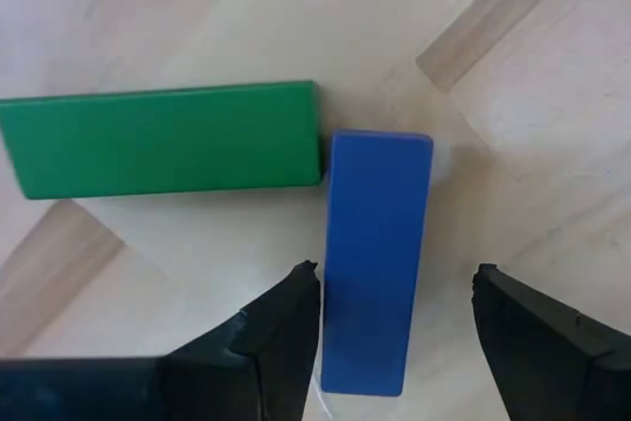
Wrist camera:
If the blue block located at [379, 171] stays put, which way does the green block located at [223, 138] go to reach it, right or left?
Right
Based on the photo, is the blue block located at [379, 171] too wide to grip with fingers that open to 5.4 centimetres? Write 1 for yes and 0 for no.
0
width of the green block located at [223, 138] less than 5.8 centimetres? Write 1 for yes and 0 for no.
1
